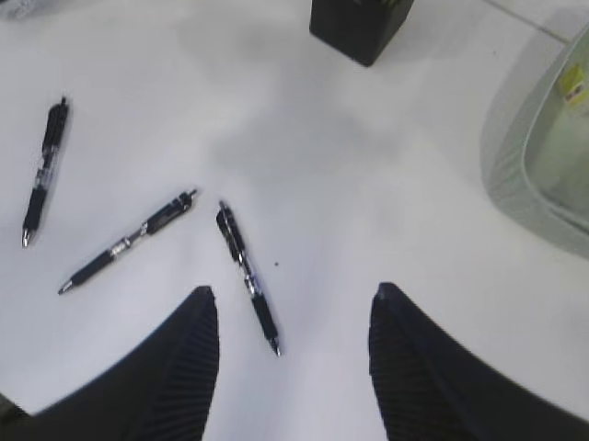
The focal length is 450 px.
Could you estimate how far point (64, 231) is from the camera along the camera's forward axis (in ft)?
1.34

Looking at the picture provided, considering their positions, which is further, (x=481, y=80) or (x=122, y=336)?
(x=481, y=80)

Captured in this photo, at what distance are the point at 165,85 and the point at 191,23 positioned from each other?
7.4cm

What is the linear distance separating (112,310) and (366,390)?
0.749 feet

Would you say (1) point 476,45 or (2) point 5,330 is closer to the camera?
(2) point 5,330

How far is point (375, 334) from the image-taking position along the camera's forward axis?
0.368 ft

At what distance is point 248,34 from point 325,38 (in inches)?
3.11

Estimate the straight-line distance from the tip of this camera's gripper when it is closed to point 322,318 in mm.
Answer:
284

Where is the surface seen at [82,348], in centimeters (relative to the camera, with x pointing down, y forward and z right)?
(12.4, 38.8, -18.2)

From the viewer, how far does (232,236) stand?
0.40m

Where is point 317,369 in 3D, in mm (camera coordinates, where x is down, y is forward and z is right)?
(142, 384, 19)

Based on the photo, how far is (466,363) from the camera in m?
0.08

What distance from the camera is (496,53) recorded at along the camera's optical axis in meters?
0.46

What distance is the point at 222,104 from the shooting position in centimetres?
44.1

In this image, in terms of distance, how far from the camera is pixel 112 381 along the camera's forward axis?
0.07 m

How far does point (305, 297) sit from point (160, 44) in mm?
288

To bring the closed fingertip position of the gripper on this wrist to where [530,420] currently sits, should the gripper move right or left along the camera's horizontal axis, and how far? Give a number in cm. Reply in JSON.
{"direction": "right", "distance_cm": 3.4}

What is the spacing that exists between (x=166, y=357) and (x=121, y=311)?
344 millimetres

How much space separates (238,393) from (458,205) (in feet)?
0.84

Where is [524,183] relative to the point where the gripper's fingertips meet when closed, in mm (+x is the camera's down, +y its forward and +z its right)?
(-40, 214, 169)

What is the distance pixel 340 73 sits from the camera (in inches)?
17.73

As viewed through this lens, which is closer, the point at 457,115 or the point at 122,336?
the point at 122,336

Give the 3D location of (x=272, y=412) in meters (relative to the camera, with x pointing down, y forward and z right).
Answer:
(0.174, 0.377, -0.019)

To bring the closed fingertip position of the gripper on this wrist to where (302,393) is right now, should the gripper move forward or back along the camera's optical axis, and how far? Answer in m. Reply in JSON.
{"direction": "forward", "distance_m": 0.259}

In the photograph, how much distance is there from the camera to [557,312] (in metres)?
0.40
